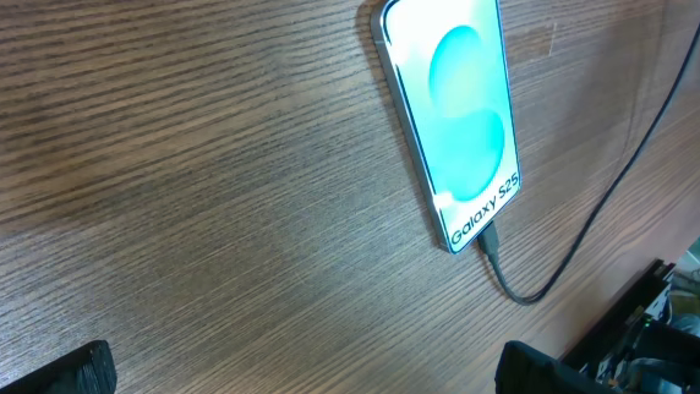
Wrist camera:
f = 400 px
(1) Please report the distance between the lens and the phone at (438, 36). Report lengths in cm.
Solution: approximately 16.9 cm
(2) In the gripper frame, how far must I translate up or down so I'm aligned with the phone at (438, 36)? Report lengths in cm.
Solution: 6.9 cm up
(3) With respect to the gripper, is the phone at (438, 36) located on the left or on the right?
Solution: right
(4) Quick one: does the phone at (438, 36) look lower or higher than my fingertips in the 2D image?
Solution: higher
